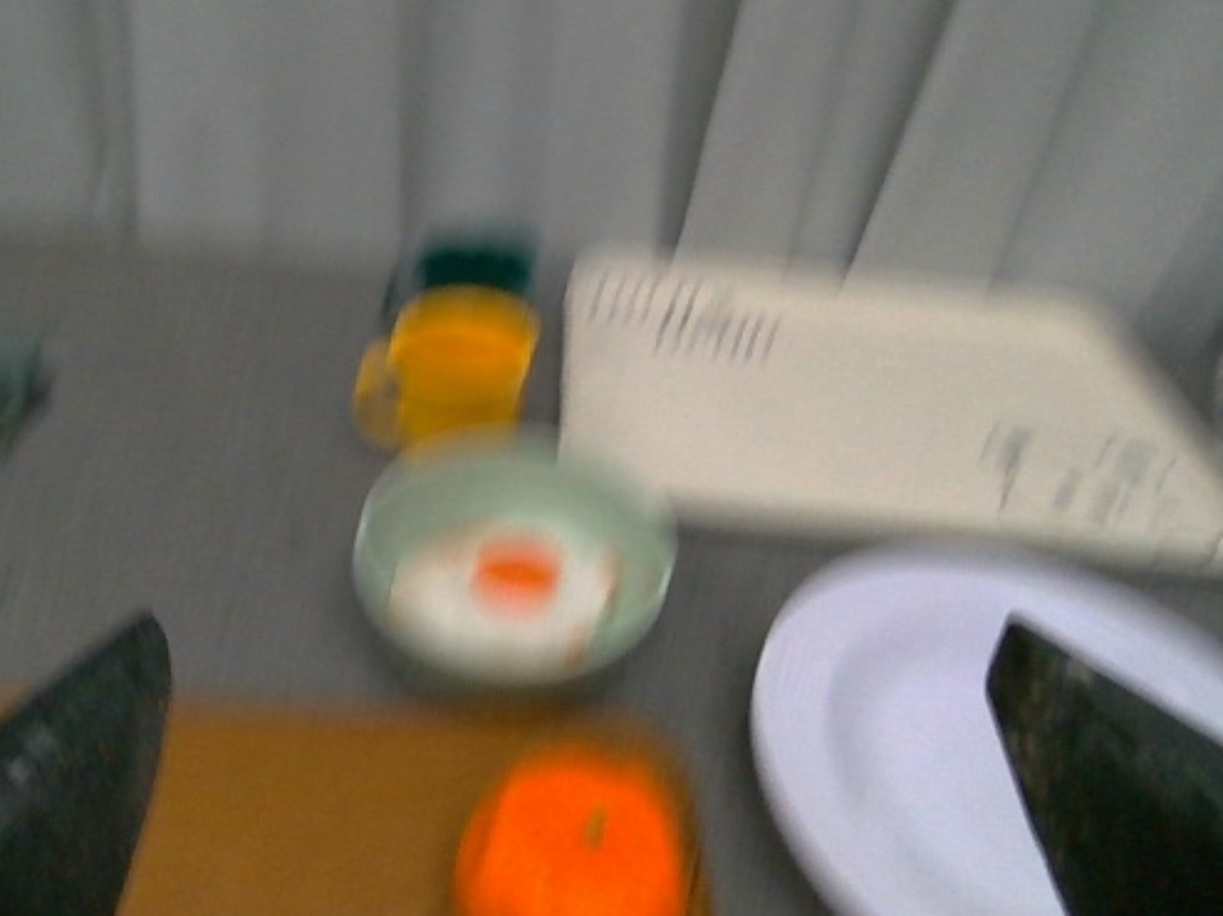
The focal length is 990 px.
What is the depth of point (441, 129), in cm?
68.7
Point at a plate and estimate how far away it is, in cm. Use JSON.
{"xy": [887, 783], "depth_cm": 39.4}
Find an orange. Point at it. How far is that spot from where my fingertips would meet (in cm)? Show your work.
Where the fingertips would meet: pixel (576, 632), depth ≈ 10.2 cm
Orange: pixel (568, 860), depth ≈ 29.1 cm
Forward = object depth - fingertip depth = 29.1 - 10.2 = 18.9 cm
Right of the fingertips ≈ 1.7 cm
Down from the fingertips ≈ 10.2 cm
Total distance = sqrt(forward^2 + right^2 + down^2) = sqrt(18.9^2 + 1.7^2 + 10.2^2) = 21.5 cm
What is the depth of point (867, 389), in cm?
62.0
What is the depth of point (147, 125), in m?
0.706
